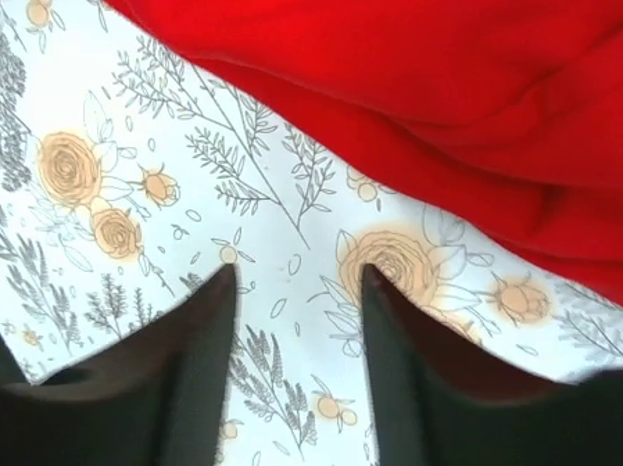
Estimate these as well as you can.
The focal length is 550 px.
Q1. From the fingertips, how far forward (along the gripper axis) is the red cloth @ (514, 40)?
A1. 59 millimeters

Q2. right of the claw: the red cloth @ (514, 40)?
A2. yes

